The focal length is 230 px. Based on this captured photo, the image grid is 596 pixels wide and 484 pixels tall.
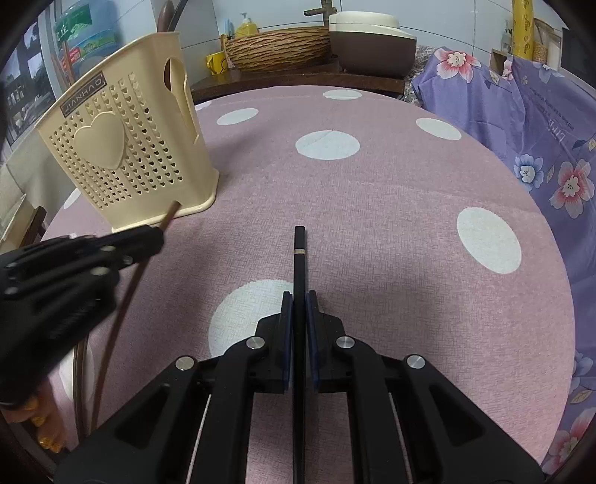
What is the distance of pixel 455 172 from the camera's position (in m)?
0.191

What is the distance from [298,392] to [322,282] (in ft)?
0.220

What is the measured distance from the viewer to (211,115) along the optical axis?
35.5 centimetres

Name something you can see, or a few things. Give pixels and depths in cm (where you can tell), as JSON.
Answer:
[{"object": "purple floral cloth", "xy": [540, 123]}, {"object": "wicker basket", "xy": [275, 48], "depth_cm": 47.7}, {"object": "black chopstick", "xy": [298, 253], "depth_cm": 14.7}, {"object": "rice cooker", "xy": [372, 40]}, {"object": "holder", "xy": [126, 156], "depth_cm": 13.1}]

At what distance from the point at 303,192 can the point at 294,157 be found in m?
0.059

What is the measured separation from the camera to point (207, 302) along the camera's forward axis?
0.137 meters

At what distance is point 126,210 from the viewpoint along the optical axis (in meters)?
0.173

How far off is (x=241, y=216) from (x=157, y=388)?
0.475ft

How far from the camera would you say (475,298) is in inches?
4.49

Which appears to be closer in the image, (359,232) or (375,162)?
(359,232)

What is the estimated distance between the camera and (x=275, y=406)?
0.095m

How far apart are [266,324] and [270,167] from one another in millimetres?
165

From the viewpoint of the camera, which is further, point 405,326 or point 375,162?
point 375,162

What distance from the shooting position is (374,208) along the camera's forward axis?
0.170 m

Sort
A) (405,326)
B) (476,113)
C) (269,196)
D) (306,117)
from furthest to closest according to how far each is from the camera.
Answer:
(476,113) → (306,117) → (269,196) → (405,326)

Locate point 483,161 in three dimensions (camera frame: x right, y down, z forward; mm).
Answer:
(230, -99, 204)

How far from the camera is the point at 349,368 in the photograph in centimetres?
7.0

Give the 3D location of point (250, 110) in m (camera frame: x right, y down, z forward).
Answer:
(-0.081, -0.218, 0.336)
